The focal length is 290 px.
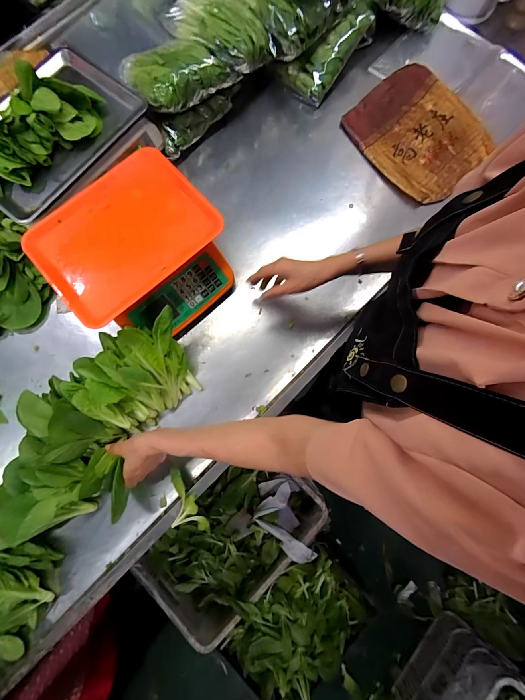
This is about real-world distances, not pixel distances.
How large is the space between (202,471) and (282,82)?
86.7 centimetres

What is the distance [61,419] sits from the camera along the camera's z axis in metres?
0.460

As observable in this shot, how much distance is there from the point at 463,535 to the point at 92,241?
0.630m

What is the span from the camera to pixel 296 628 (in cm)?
94.4

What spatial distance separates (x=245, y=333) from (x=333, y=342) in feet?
0.582

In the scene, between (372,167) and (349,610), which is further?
(349,610)

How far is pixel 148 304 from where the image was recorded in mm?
541

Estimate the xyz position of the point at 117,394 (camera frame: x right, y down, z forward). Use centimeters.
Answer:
(-24.7, 7.6, 50.2)

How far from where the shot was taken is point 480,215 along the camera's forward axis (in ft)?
0.794

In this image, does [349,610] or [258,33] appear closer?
[258,33]

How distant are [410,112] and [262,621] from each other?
1486 mm

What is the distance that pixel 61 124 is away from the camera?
0.542 m

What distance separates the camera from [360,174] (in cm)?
65.0

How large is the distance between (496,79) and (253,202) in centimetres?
76.7

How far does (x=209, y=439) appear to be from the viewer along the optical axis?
43.5 centimetres

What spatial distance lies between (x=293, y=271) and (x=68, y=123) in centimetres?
50.2

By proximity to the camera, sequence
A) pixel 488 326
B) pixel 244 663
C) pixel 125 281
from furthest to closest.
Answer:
pixel 244 663 → pixel 125 281 → pixel 488 326

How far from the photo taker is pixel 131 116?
58.3cm

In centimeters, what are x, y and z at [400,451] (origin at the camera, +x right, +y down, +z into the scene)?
(10.3, 7.6, 22.1)

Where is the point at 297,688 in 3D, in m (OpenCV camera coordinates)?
(0.117, 1.118, 0.972)

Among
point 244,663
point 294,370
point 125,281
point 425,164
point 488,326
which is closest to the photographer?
point 488,326

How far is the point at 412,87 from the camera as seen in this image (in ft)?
2.162

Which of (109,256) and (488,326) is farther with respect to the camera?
(109,256)
